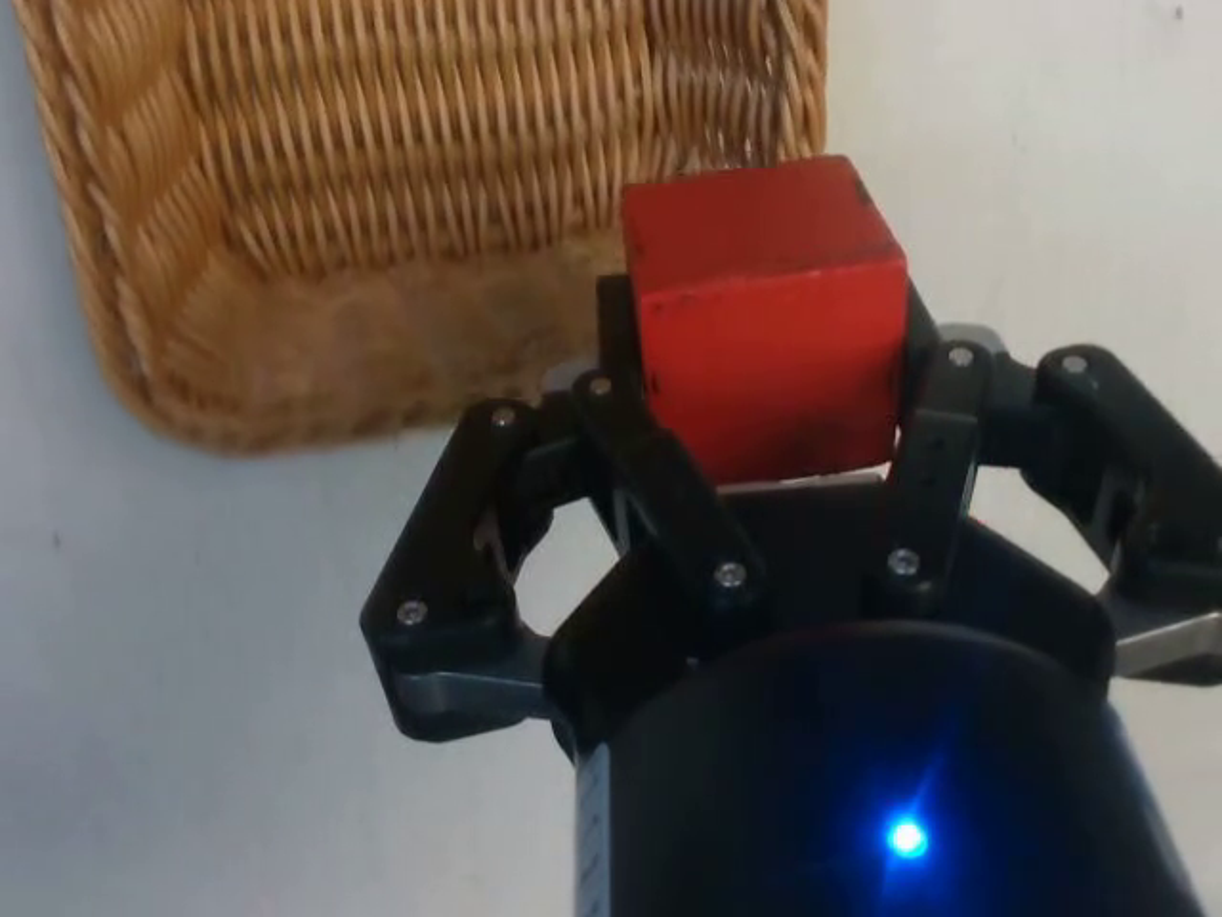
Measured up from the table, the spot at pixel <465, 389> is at 0.06 m.
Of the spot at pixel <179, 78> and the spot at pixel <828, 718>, the spot at pixel <828, 718> is higher.
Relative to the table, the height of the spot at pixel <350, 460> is 0.00 m.
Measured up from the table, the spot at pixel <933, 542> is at 0.25 m.
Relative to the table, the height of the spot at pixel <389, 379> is 0.05 m.
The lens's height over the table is 0.35 m.
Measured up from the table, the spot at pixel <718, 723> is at 0.27 m.
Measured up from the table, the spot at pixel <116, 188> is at 0.06 m.
